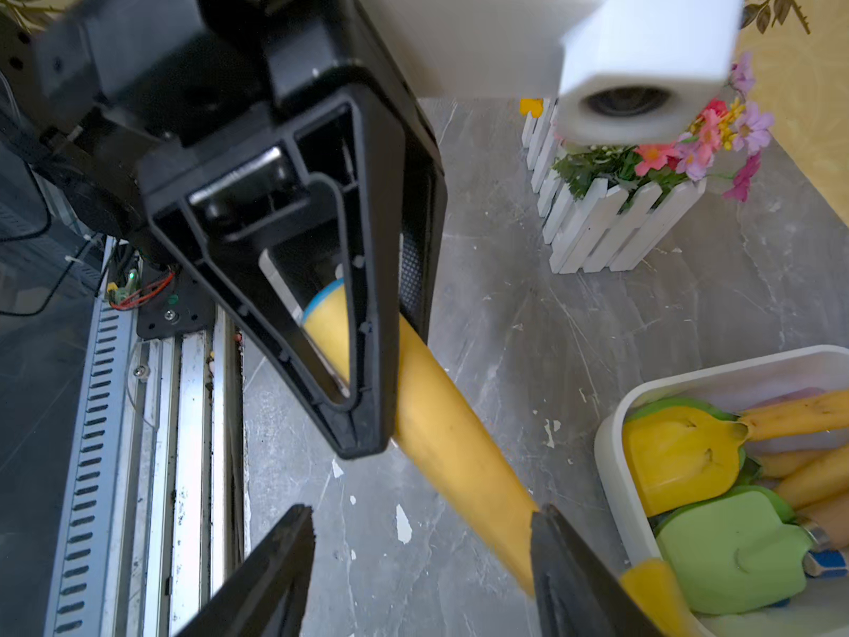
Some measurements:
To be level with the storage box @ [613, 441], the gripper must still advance 5.5 inches.
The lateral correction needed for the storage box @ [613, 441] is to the right.
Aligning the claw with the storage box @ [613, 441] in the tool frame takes 5.8 inches to the right and 4.2 inches down.
